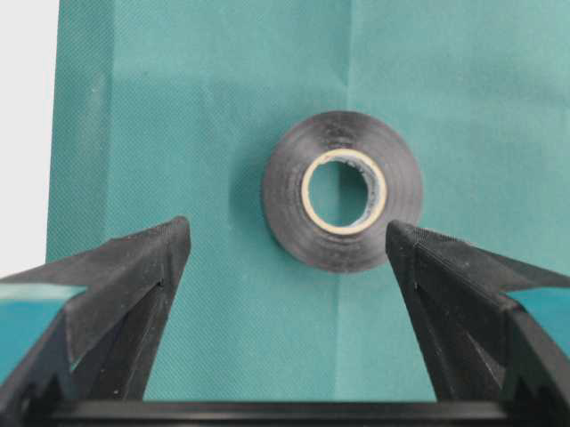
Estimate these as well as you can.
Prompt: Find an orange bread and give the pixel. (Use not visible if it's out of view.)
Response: not visible

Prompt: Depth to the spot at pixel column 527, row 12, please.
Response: 27.9 centimeters

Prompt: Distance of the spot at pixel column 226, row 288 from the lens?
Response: 25.5 centimeters

